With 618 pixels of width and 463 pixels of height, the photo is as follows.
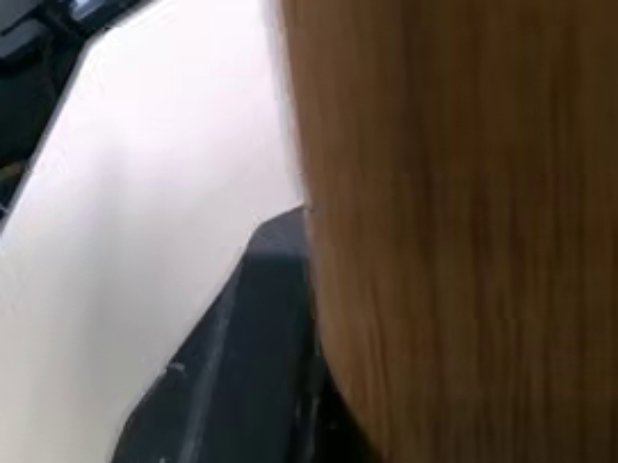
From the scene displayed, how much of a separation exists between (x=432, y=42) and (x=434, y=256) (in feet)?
0.044

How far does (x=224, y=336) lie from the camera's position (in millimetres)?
67

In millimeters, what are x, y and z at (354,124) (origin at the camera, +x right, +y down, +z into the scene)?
(3, -7, 55)

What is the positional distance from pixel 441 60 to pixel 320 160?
0.034 feet

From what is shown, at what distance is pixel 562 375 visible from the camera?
0.193 ft

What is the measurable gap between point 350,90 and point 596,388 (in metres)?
0.026

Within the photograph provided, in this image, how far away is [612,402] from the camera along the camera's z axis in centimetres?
6.0

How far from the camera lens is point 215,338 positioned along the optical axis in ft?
0.221

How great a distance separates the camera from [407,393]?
6.2 cm

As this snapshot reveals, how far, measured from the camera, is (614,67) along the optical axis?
0.051m

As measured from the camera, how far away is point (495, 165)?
53 mm

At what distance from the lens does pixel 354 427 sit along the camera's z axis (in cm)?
6.5

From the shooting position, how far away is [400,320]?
0.059 metres

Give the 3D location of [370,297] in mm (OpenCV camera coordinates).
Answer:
(4, 4, 59)

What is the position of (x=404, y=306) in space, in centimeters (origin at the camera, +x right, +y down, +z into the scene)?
(0.6, 0.5, 5.8)
